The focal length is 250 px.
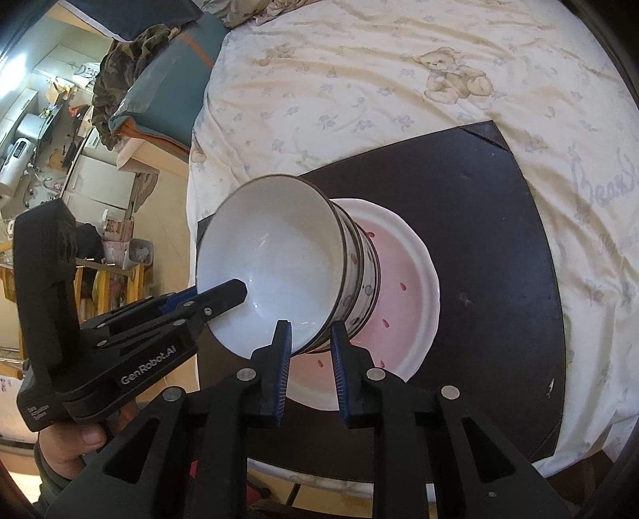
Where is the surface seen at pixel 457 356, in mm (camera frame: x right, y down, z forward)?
(137, 84, 187)

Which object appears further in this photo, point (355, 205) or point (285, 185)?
point (355, 205)

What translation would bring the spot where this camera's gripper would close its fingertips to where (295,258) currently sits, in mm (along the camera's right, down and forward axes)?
(-11, -42, 41)

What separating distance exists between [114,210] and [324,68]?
2481 mm

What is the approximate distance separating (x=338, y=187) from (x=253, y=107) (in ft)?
0.966

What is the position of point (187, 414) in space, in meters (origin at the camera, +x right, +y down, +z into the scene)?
(-0.039, 0.048, 0.062)

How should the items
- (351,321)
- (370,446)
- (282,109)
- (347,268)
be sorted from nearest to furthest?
(347,268), (351,321), (370,446), (282,109)

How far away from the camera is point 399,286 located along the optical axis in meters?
0.207

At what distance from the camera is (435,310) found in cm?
17.0

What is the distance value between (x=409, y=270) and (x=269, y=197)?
129 mm

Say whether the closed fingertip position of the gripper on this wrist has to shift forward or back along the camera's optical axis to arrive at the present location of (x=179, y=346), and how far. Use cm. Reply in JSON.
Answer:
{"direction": "back", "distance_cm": 2.4}

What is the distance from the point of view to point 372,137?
0.908ft

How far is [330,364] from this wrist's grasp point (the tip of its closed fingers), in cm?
11.5

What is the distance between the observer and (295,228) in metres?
0.168

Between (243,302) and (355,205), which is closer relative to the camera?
(243,302)

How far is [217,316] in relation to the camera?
6.29 inches

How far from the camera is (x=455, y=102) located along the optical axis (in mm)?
224

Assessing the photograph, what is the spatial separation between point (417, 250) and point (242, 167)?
32.0cm

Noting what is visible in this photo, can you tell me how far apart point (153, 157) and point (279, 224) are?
915 mm

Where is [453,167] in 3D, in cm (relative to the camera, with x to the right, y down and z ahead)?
(15.7, -10.7, 21.9)

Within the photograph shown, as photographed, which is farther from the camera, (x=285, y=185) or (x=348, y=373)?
(x=285, y=185)

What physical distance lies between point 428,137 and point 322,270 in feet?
0.720

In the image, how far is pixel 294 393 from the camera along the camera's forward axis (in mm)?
211

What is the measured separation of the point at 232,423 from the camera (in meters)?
0.056

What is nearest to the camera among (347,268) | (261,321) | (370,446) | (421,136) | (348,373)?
(348,373)

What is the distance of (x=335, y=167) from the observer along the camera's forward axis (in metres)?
0.295

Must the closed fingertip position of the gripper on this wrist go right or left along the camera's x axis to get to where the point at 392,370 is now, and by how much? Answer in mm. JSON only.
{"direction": "right", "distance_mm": 67}
